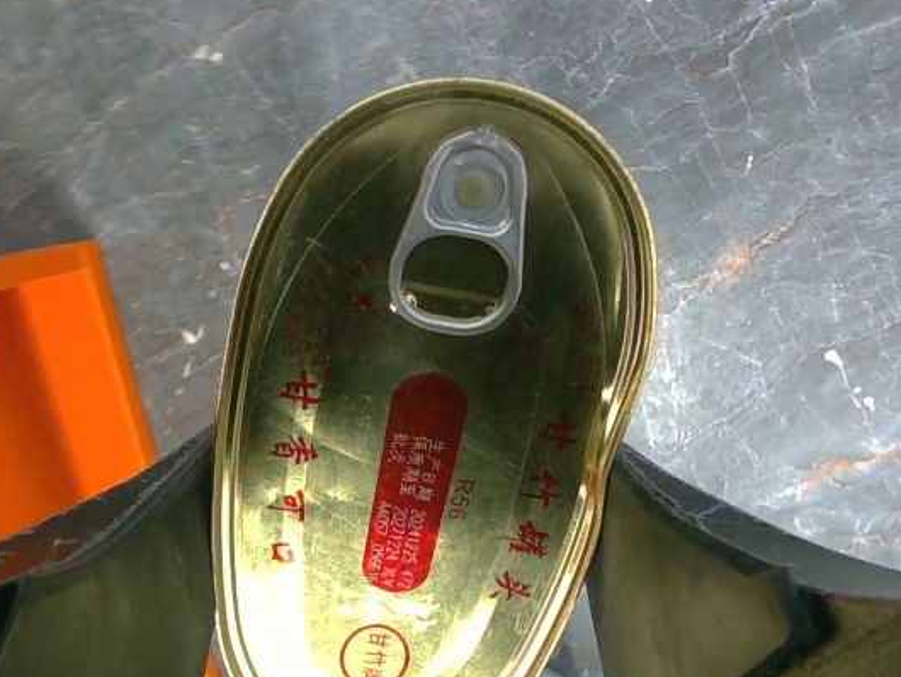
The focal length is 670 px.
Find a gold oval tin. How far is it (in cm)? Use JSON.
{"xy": [376, 654], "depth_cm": 14.1}
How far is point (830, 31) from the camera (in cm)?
23.3
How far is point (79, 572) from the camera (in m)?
0.075
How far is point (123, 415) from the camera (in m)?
0.336
